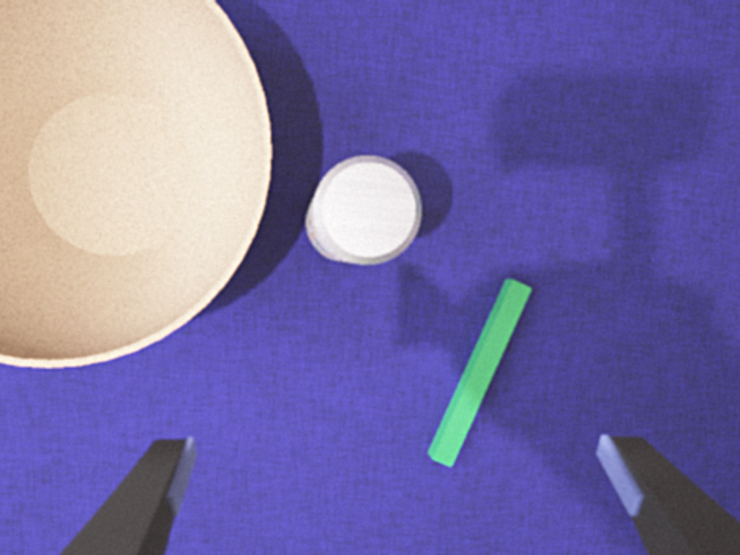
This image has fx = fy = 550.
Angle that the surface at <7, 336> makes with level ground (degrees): 78
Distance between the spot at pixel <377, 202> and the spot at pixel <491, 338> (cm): 18.1
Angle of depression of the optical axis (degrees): 81
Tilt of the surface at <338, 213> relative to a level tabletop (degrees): 0
